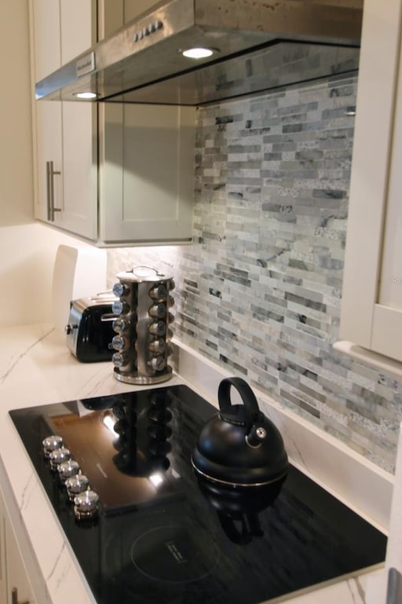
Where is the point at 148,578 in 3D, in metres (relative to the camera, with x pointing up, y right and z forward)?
(-0.46, -0.09, 1.00)

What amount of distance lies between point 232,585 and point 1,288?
5.95ft

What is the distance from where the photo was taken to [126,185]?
5.42ft

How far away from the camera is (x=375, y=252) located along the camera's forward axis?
0.70 meters

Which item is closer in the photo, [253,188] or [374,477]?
[374,477]

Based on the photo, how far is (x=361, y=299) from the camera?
2.41 feet

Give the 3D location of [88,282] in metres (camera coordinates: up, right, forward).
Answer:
(0.08, -0.45, 2.32)

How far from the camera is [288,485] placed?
1.31 m

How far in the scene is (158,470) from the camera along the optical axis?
1.37 m

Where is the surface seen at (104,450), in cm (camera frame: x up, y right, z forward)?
(-37, -24, 147)

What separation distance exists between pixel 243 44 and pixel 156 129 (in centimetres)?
82

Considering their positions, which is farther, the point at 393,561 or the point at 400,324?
the point at 393,561

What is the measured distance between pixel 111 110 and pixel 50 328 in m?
1.17

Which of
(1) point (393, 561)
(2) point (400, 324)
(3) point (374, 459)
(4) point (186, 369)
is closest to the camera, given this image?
(2) point (400, 324)

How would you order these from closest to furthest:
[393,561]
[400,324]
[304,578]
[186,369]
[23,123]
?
[400,324]
[393,561]
[304,578]
[186,369]
[23,123]

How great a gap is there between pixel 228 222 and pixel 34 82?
1.17 metres

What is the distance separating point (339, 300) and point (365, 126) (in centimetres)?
61

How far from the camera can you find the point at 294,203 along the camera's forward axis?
4.49 ft

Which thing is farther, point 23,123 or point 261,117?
point 23,123

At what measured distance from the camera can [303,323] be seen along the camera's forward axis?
1.38 metres

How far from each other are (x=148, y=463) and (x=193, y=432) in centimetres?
20

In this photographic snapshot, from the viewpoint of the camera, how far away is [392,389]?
113 centimetres

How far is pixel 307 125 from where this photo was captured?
51.2 inches
